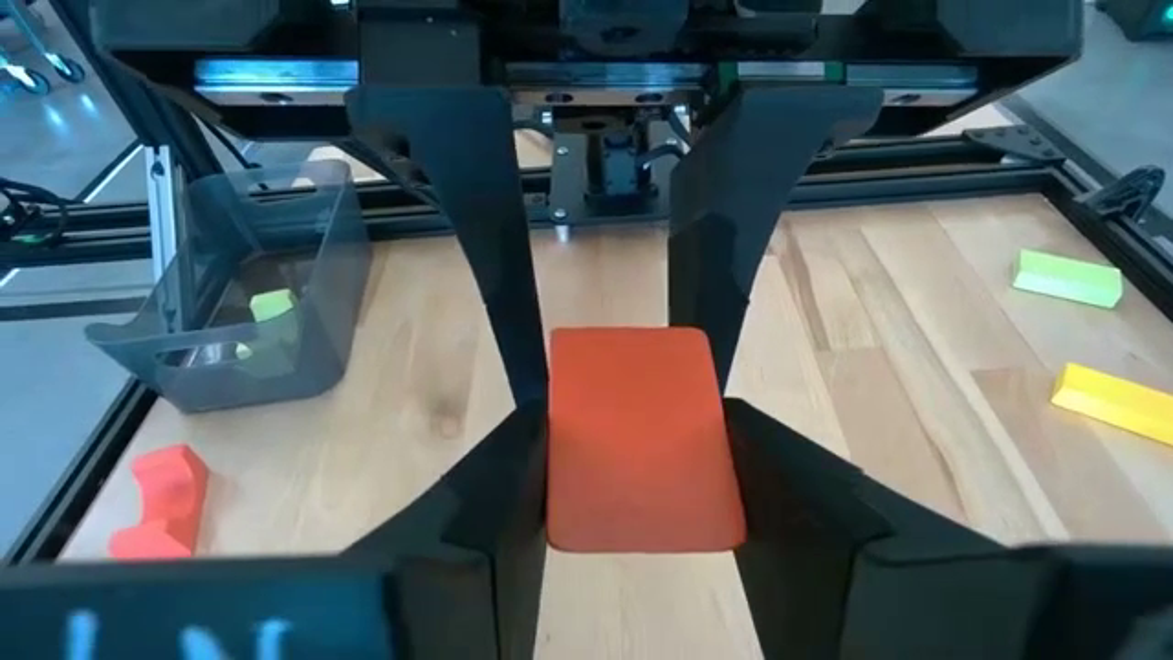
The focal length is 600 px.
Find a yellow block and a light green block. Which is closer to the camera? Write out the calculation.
Yellow block: at (1096, 395), depth ~ 34.7 cm
Light green block: at (1065, 277), depth ~ 41.7 cm
Compare the depths: 34.7 < 41.7
Closer: yellow block
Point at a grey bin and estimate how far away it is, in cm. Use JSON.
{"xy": [270, 241], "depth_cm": 52.1}
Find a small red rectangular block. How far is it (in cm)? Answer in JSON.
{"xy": [642, 483], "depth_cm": 9.4}
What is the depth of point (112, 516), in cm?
36.0
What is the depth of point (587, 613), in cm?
29.9
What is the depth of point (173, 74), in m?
0.11
